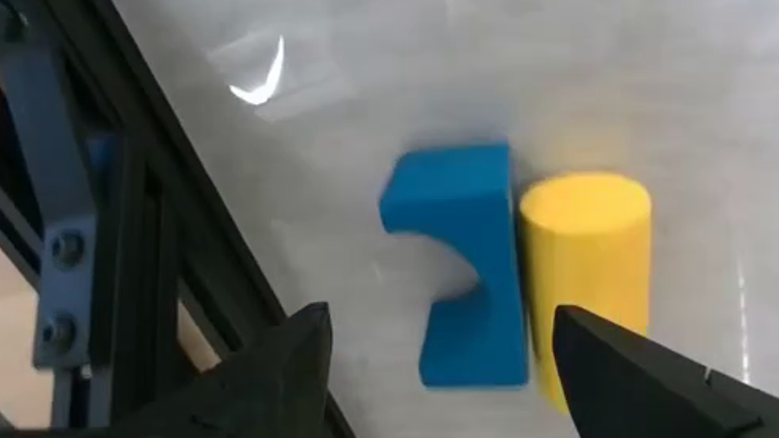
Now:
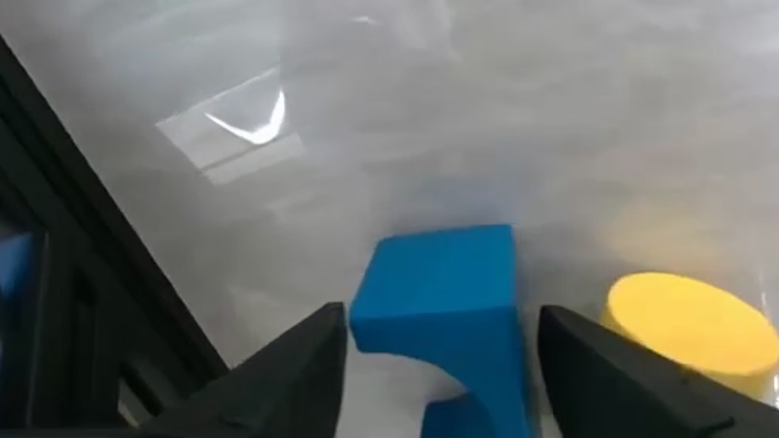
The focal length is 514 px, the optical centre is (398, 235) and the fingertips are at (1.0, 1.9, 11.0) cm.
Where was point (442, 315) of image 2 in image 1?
[451, 199]
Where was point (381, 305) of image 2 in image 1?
[406, 195]
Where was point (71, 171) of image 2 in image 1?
[145, 89]
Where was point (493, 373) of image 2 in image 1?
[487, 251]
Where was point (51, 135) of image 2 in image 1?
[131, 59]
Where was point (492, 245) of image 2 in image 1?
[491, 157]
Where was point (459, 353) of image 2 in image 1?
[466, 230]
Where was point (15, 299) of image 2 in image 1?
[104, 182]
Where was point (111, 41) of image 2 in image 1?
out of view
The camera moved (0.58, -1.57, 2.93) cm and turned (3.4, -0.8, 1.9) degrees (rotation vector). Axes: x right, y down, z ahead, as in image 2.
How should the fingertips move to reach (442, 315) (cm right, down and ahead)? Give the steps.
Same point in image 1: (451, 199)
Lens distortion: small
With the camera's turn undone = (451, 199) rotated by (-3.4, 0.8, -1.9) degrees = (457, 228)
Parallax in y = 228 - 315 = -87 px
Pixels from centre = 228 - 235 = -7 px
Depth = (focal length * move down - pixels from centre * move ahead) / parallax = (514 * (-1.57) - (-7) * 2.93) / (-87) = (-806.98 - (-20.51)) / (-87) = -786.47 / (-87) = 9.0 cm
Right of the camera = (x - centre x) * depth / focal length = (442 - 398) * 9.0 / 514 = 0.8 cm
Down from the camera = (y - centre y) * depth / focal length = (315 - 235) * 9.0 / 514 = 1.4 cm
Offset = (right, down, depth) - fingertips = (0.8, 1.4, 9.0) - (1.0, 1.9, 11.0) = (-0.2, -0.5, -2.0) cm
If I closed now, would that point be between the fingertips? maybe
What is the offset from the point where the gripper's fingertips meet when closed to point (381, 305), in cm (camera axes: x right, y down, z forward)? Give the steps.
Same point in image 1: (406, 195)
Lens distortion: small
With the camera's turn undone = (406, 195) rotated by (-3.4, 0.8, -1.9) degrees = (412, 225)
Parallax in y = 225 - 305 = -80 px
Pixels from centre = 225 - 235 = -10 px
Depth = (focal length * move down - pixels from centre * move ahead) / parallax = (514 * (-1.57) - (-10) * 2.93) / (-80) = (-806.98 - (-29.3)) / (-80) = -777.68 / (-80) = 9.7 cm
Right of the camera = (x - centre x) * depth / focal length = (381 - 398) * 9.7 / 514 = -0.3 cm
Down from the camera = (y - centre y) * depth / focal length = (305 - 235) * 9.7 / 514 = 1.3 cm
Offset = (right, down, depth) - fingertips = (-0.3, 1.3, 9.7) - (1.0, 1.9, 11.0) = (-1.3, -0.6, -1.3) cm
If I closed now, would that point be between the fingertips? yes
